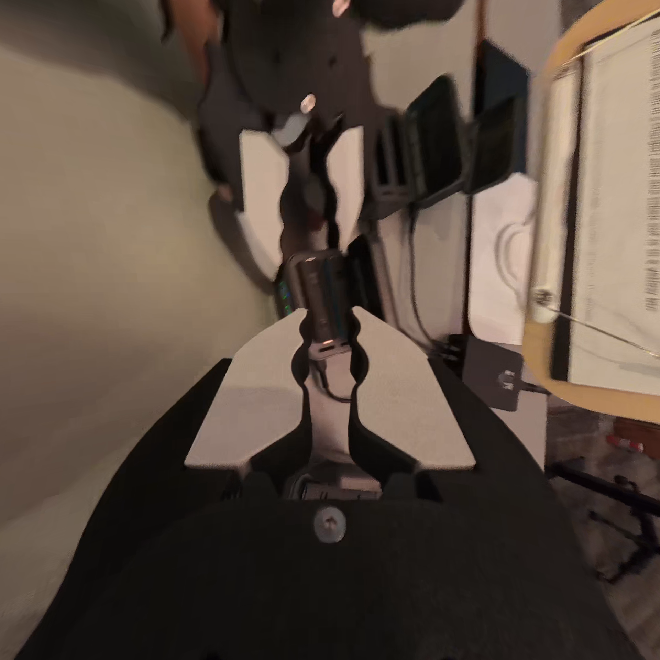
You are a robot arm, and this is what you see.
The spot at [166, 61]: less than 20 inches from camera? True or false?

true

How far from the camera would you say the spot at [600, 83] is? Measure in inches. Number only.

8.7

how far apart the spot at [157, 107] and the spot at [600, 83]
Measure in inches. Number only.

13.5

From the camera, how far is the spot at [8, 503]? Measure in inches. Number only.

6.4

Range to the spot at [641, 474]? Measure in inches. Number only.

82.6

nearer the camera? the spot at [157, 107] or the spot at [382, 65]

spot at [157, 107]

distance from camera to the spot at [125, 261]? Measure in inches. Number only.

7.4

